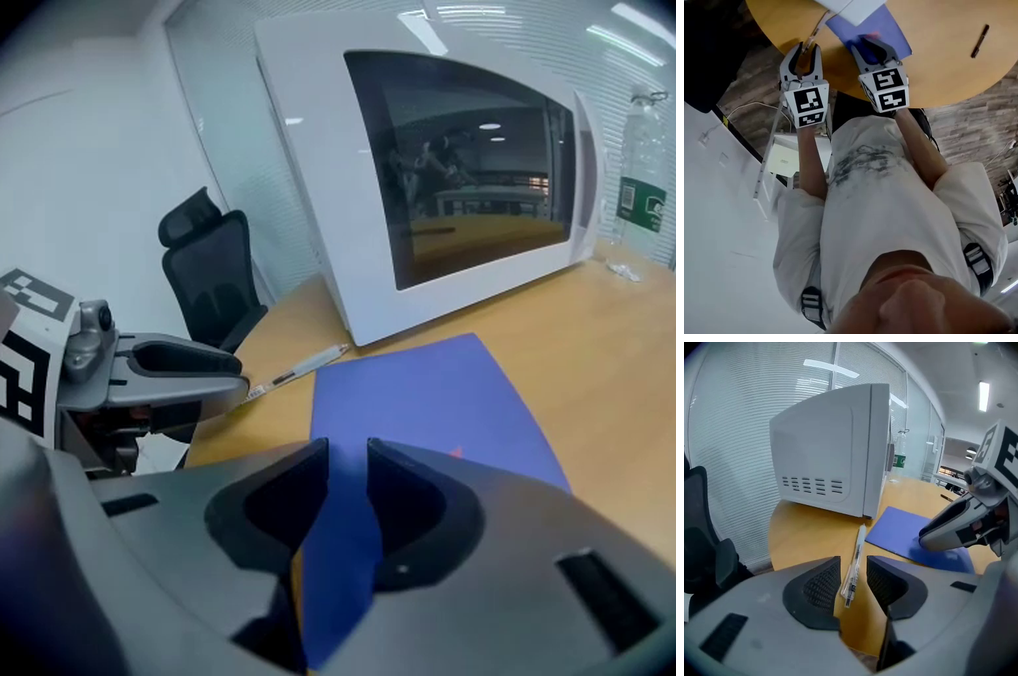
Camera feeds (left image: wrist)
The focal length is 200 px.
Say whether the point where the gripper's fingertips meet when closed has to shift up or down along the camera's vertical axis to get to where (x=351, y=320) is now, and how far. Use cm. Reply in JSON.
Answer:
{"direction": "up", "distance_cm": 6.8}

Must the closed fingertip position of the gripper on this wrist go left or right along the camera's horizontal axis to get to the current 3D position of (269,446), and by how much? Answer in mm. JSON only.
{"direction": "left", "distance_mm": 53}

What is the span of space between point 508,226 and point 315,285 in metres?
0.296

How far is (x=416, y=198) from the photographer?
0.109 metres

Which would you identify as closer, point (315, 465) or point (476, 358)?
point (315, 465)

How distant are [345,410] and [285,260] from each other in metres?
0.998

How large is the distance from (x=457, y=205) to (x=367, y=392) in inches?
6.15

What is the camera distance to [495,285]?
0.526ft

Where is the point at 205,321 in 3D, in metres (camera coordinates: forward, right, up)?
(0.832, -0.611, 0.077)

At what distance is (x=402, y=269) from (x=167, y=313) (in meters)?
1.077

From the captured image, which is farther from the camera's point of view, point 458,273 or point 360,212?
point 458,273

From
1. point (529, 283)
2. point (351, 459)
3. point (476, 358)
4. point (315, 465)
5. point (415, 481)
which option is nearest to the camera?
point (415, 481)

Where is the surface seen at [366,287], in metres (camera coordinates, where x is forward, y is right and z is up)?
(0.136, 0.020, 0.036)

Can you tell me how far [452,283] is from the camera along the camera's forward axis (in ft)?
0.492

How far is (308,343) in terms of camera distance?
22.3 cm

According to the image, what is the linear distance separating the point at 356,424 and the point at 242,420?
0.107 m

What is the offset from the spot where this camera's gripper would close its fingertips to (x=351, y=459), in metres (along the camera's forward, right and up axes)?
(0.006, 0.008, -0.021)

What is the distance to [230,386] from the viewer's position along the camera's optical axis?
5.31 inches

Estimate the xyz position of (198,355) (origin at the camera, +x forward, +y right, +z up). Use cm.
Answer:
(15.3, -11.9, -1.5)

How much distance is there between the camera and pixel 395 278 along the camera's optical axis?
138 mm

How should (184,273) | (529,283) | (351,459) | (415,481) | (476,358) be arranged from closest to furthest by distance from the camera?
1. (415,481)
2. (351,459)
3. (476,358)
4. (529,283)
5. (184,273)

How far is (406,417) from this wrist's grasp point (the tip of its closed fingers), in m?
0.049

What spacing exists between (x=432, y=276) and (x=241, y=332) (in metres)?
0.493

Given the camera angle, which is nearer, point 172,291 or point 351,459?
point 351,459

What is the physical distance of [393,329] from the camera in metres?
0.163

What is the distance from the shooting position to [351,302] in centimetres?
14.1

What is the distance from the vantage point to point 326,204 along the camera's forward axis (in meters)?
0.101
